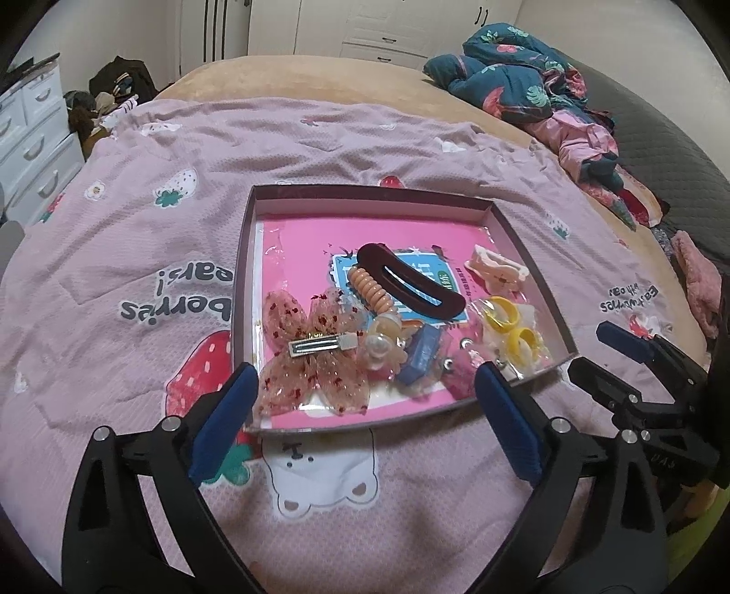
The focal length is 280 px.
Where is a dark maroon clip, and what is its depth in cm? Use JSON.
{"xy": [376, 258], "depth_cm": 25.2}
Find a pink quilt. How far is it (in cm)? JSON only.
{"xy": [429, 514], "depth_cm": 15.0}
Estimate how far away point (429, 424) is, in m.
0.194
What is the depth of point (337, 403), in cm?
18.4
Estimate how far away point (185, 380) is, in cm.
17.3
